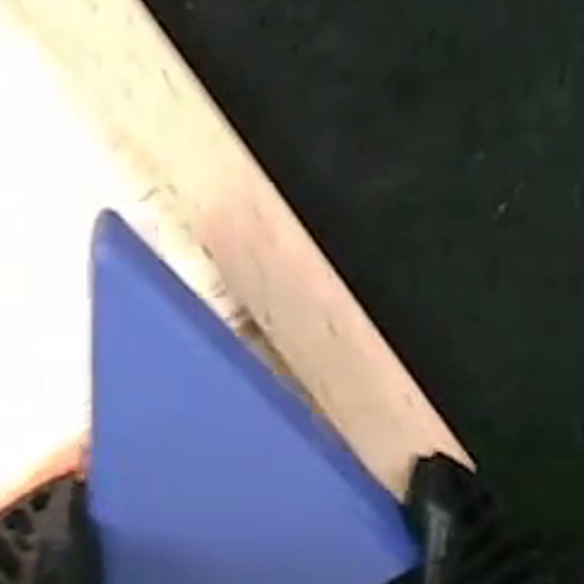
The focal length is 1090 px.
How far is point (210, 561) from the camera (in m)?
0.12
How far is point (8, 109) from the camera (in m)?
0.12
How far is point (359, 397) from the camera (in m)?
0.14
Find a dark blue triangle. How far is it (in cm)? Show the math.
Pixel: (243, 525)
Opposite edges: (89, 477), (368, 474)
Size in the image = sqrt((368 - 89)**2 + (477 - 474)**2) = 279 px
Real size ~ 3.1 cm
Distance from the camera = focal length * real size / size in the image = 1090 * 3.1 / 279 = 12.1 cm
